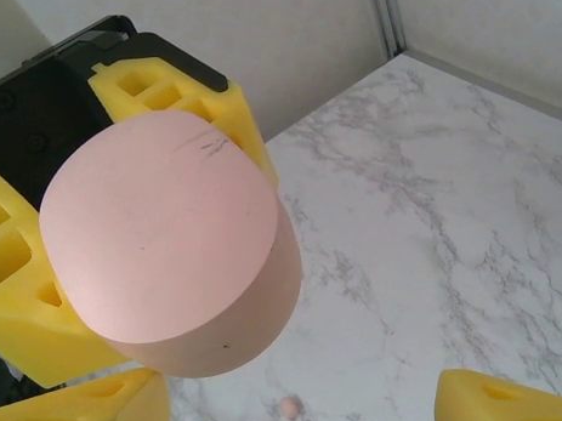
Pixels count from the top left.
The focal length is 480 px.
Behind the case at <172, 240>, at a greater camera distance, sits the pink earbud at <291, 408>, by 39.1 cm.
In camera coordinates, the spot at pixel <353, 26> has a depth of 84.6 cm.
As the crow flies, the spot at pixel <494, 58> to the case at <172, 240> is 72.3 cm.
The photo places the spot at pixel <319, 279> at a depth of 57.0 cm.
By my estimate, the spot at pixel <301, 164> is 73.0 cm from the camera.
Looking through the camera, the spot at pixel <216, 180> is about 8.8 cm away.
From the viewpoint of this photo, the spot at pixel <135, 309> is 7.8 cm away.
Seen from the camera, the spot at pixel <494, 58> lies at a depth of 68.4 cm.
